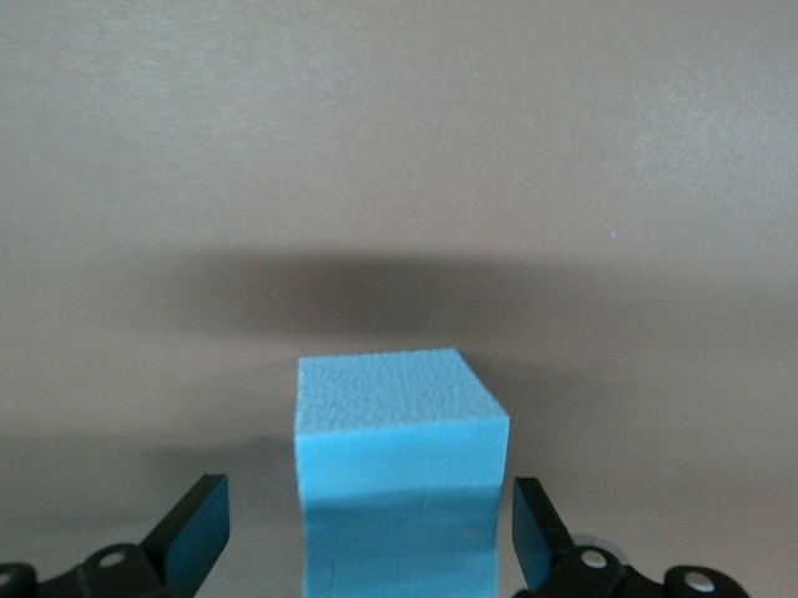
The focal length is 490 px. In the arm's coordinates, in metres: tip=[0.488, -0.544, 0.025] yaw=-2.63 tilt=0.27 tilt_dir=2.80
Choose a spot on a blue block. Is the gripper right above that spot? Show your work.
Blue block: pixel (402, 467)
Spot straight below the gripper: (372, 486)
Offset right in the picture ≈ 0.005 m
Offset up in the picture ≈ 0.029 m
Picture right, in the arm's axes = (cos(yaw), sin(yaw)) = (cos(-2.63), sin(-2.63)) = (-0.872, -0.490)
Picture up, in the arm's axes = (-sin(yaw), cos(yaw)) = (0.490, -0.872)
Move = offset right × picture right + offset up × picture up = 0.005 × (-0.872, -0.490) + 0.029 × (0.490, -0.872) = (0.010, -0.028) m
Target = tip + move = (0.488, -0.544) + (0.010, -0.028) = (0.498, -0.572) m
Length of the move = √(0.010² + (-0.028)²) = 0.030 m
Lined up (within 0.02 m)? 0.030 ≥ 0.02, so no
